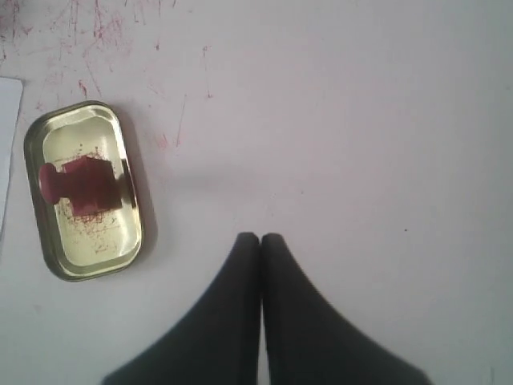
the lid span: 5.3 inches
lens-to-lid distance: 12.1 inches
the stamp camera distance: 11.3 inches
